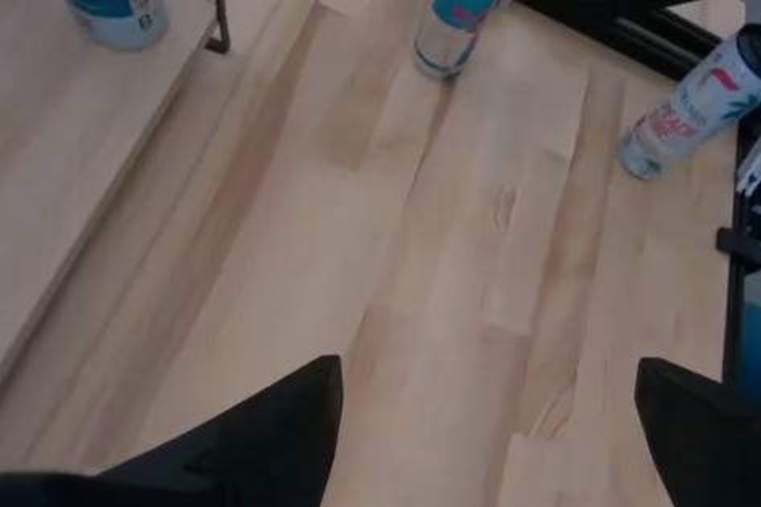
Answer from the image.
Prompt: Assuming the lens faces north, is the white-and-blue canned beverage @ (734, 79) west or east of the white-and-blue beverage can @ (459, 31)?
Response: east

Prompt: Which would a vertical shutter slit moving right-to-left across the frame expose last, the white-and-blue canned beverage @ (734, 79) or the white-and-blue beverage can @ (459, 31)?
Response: the white-and-blue beverage can

